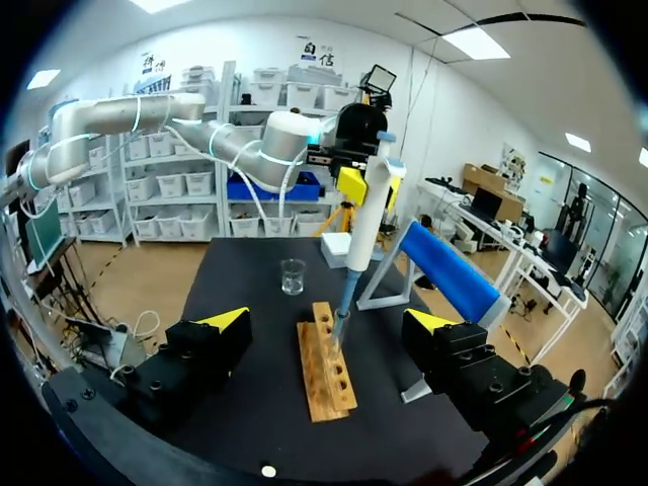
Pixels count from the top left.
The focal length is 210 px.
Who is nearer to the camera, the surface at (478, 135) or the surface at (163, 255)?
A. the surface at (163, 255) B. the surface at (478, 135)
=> A
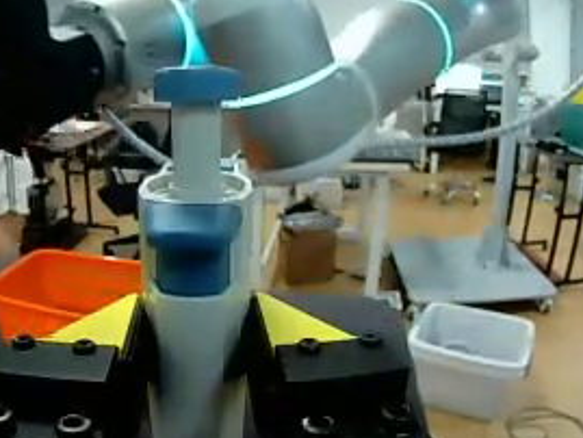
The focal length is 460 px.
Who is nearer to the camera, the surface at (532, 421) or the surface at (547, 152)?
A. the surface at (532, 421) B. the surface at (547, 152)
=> A
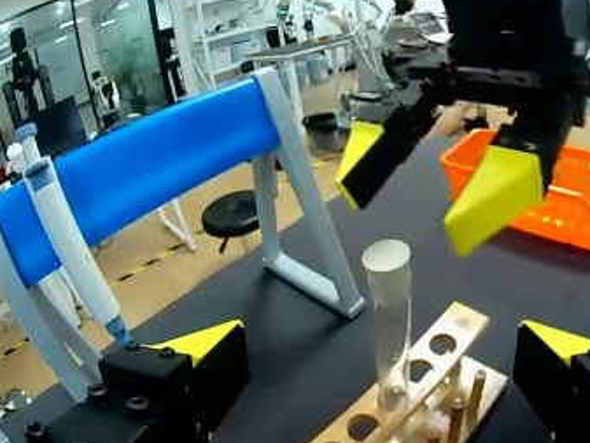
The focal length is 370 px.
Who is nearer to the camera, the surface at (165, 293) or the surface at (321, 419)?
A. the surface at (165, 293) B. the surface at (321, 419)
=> B
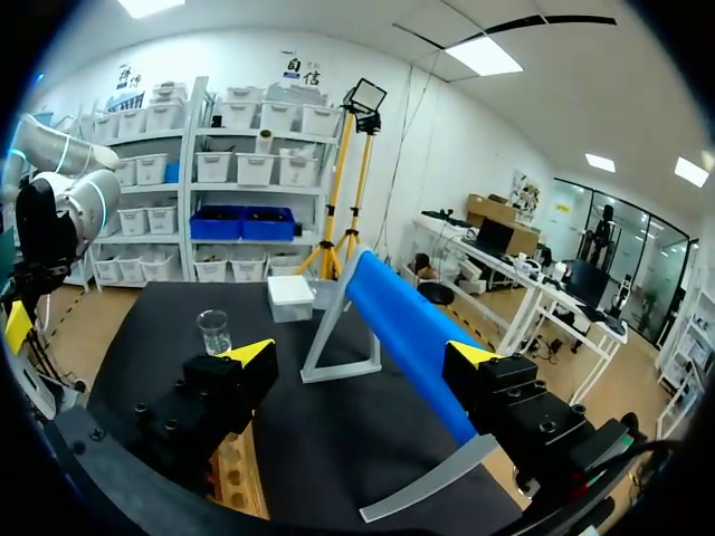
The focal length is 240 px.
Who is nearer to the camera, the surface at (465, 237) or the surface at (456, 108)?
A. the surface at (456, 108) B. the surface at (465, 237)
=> B
